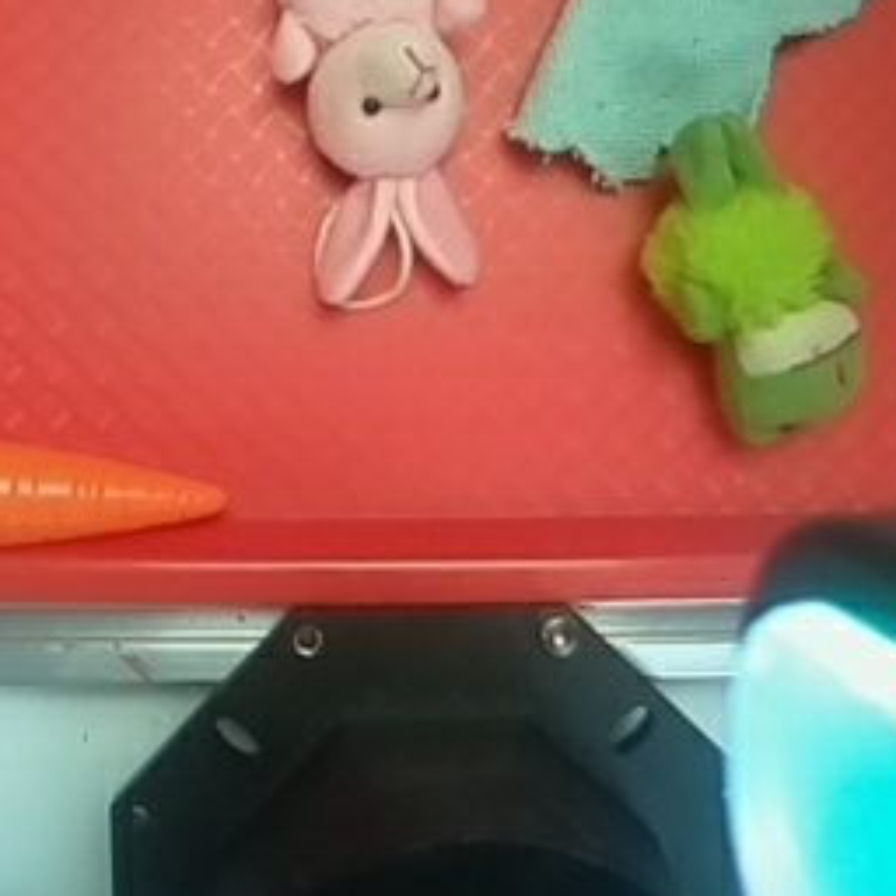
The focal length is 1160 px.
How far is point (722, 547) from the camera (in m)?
0.28
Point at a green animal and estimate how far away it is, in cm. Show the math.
Position in the image: (747, 267)
Edge pixels: (672, 141), (834, 416)
Apparent size = sqrt((834 - 672)^2 + (416 - 141)^2) = 319 px
True size: about 7.4 cm
Distance from the camera = focal length * true size / apparent size = 1160 * 7.4 / 319 = 26.9 cm
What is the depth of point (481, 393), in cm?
29.2
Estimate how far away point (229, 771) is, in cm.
27.0
